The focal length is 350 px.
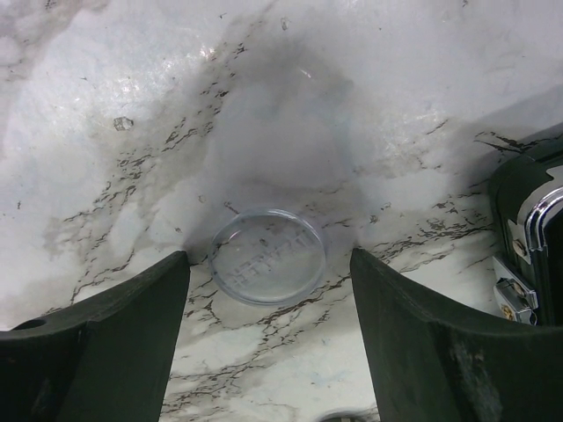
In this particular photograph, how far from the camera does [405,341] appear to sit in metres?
0.085

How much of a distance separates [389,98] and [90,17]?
0.100 metres

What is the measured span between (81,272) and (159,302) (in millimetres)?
68

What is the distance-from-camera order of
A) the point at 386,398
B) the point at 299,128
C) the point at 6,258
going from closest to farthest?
the point at 386,398 → the point at 299,128 → the point at 6,258

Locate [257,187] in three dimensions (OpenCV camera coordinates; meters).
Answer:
(-0.010, -0.010, 0.136)

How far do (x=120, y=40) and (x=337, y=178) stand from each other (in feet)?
0.287

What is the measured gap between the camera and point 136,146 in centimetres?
12.7

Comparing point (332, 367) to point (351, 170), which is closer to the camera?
point (351, 170)

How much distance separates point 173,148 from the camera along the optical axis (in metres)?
0.128

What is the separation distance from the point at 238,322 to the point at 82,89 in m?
0.121

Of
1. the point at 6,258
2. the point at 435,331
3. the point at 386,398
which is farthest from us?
the point at 6,258

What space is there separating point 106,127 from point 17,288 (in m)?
0.100

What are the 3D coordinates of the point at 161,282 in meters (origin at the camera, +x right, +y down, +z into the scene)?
(-0.041, 0.023, 0.116)

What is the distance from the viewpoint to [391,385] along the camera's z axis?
97 mm

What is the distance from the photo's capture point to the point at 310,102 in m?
0.119

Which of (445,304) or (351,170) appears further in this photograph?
(351,170)

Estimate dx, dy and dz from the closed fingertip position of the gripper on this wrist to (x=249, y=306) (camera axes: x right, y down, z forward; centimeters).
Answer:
(-1.1, 2.6, 1.8)

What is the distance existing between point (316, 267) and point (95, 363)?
0.319ft

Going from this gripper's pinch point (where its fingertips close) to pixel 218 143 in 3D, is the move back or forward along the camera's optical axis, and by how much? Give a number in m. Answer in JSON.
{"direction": "back", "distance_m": 0.022}

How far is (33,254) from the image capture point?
152 mm

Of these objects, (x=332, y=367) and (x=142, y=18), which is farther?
(x=332, y=367)

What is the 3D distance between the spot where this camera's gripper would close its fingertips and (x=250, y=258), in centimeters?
0.9

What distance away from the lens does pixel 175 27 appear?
0.108 m

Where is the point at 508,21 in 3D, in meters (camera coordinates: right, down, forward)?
(0.070, -0.060, 0.107)

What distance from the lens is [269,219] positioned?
0.467 ft

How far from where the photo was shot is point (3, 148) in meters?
0.128

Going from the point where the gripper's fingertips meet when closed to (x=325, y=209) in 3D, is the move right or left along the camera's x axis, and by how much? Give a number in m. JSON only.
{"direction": "right", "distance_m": 0.023}
